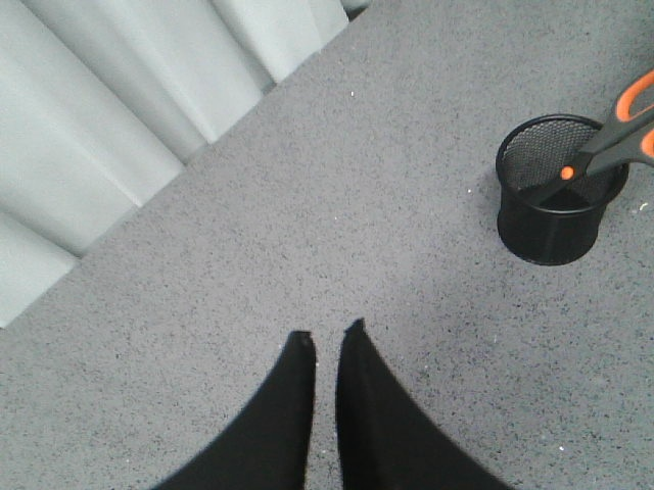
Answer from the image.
range to the spot at (473, 236) (inches) = 18.3
dist the spot at (496, 218) to the spot at (97, 155) (inches) = 15.2
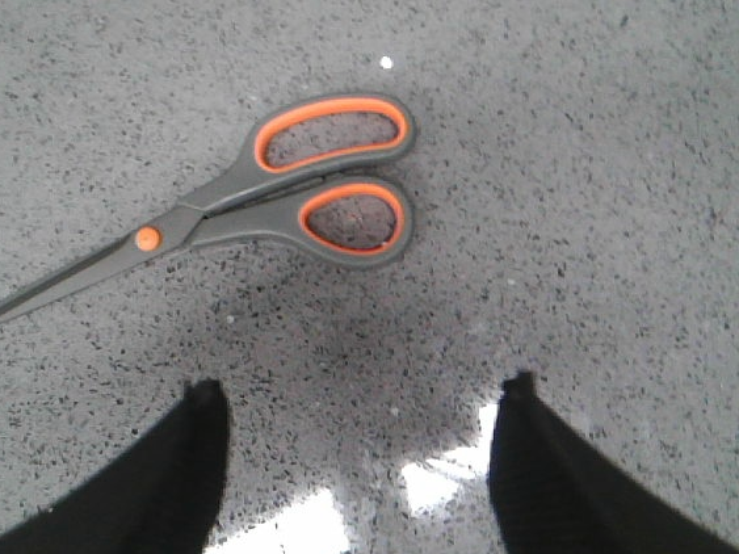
range to the spot at (313, 385) (inches) = 10.5
dist the spot at (313, 385) to the spot at (660, 24) (inches) = 8.6
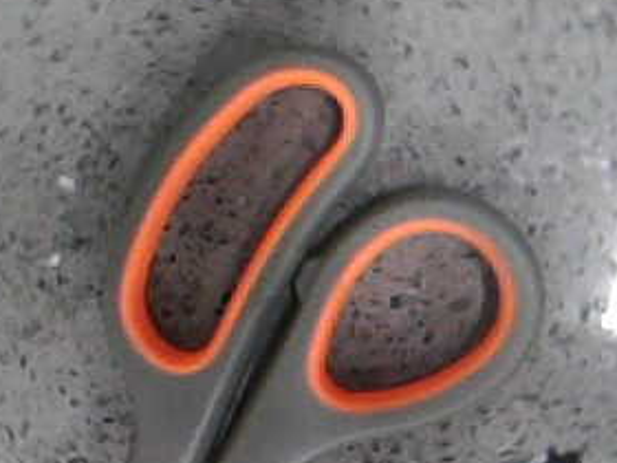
range to the spot at (113, 67) (inches) = 8.5
dist the spot at (554, 338) to the spot at (609, 329) (inches) = 0.4
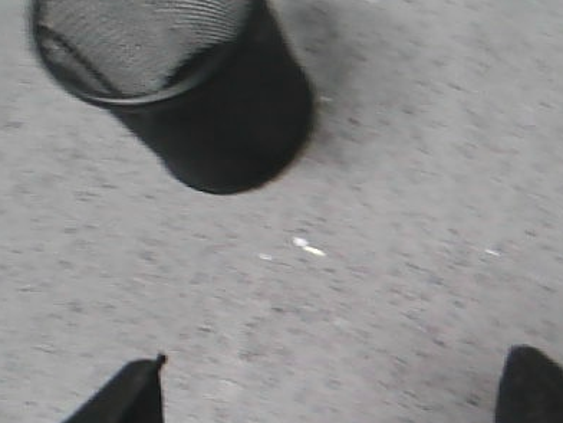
range to the spot at (56, 183) (inches) = 14.1
dist the spot at (246, 373) to the spot at (128, 259) (inches) = 3.1
